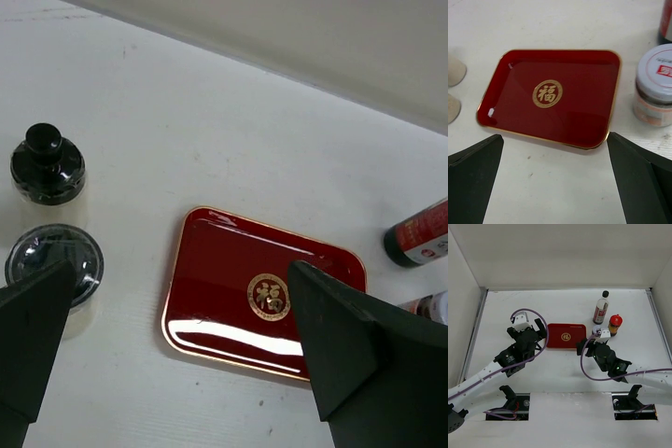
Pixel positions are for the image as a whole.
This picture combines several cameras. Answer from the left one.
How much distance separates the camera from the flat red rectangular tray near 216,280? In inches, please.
16.2 in.
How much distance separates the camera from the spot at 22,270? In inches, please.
8.8 in.
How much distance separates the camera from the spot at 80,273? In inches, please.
9.2 in.
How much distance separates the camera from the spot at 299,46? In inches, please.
23.4 in.
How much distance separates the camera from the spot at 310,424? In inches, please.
15.0 in.
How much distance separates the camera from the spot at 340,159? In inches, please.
22.4 in.
